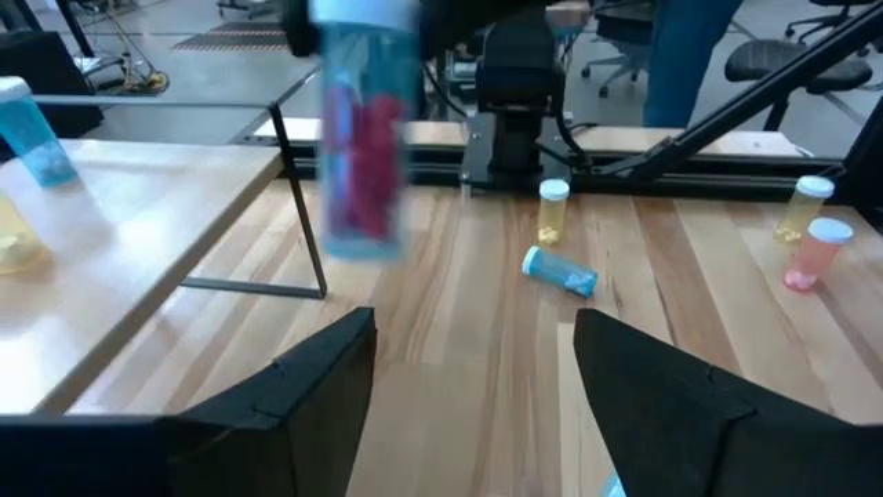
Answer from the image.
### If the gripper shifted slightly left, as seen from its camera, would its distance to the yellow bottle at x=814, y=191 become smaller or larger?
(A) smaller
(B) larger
B

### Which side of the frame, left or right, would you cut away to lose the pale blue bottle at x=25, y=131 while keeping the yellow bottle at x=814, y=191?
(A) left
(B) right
A

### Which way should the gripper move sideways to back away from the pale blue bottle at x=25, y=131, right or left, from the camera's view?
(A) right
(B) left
A

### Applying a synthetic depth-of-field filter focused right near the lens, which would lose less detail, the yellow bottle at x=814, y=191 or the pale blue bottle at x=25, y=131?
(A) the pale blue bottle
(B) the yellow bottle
A

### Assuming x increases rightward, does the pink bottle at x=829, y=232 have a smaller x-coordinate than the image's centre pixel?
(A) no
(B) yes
A

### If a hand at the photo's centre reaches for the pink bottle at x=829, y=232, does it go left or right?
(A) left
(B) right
B

